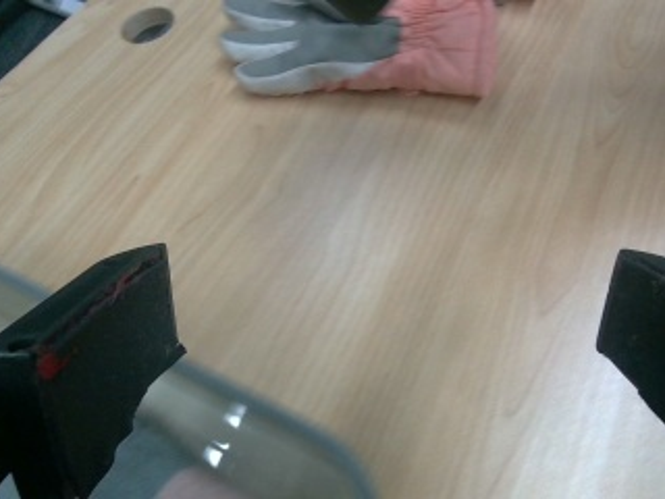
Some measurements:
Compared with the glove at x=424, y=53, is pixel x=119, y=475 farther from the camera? no
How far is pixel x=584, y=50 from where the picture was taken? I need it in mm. Pixel x=584, y=50 sits about 327 mm away.
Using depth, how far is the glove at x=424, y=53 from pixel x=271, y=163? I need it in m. Around 0.128 m.
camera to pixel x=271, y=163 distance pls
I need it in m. That's 0.318 m.
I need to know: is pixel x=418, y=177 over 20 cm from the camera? yes
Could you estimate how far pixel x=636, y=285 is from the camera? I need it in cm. I'd estimate 7.9 cm.
